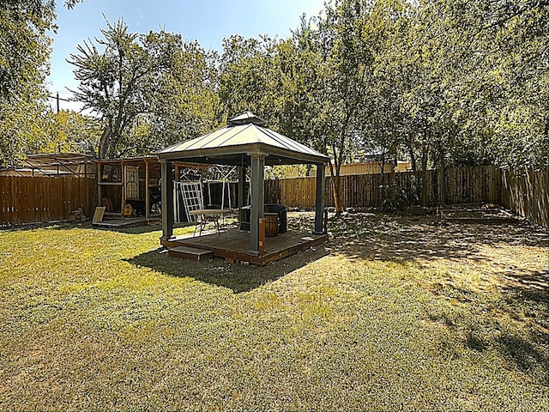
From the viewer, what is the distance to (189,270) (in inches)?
203

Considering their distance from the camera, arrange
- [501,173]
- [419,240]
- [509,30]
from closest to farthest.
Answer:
1. [509,30]
2. [419,240]
3. [501,173]

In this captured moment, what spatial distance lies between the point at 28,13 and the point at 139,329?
481 cm

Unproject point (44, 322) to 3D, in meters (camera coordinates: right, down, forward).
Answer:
(-2.32, 1.17, 3.23)

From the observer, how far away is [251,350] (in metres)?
2.73

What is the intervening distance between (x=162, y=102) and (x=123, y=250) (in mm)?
9070

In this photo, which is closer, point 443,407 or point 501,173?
point 443,407

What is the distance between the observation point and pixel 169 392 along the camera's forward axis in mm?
2193

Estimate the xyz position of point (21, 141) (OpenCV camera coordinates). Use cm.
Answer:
(-687, -176, 872)

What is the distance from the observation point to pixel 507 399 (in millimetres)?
2123

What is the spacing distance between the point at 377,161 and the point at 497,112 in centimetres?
825

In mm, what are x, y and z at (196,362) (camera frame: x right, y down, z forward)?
(-615, 1240, 2541)

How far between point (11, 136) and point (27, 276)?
550cm

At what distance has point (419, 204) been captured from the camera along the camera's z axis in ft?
42.7

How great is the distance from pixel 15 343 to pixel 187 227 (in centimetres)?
720

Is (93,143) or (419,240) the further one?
(93,143)

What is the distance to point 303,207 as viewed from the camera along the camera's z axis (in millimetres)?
15688

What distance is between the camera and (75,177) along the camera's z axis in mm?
12383

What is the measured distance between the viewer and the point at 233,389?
7.34 feet

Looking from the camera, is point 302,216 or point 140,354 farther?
point 302,216

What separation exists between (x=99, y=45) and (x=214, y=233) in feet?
34.9

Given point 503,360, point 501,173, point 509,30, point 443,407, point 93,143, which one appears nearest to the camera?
point 443,407

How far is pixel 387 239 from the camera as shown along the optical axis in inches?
313
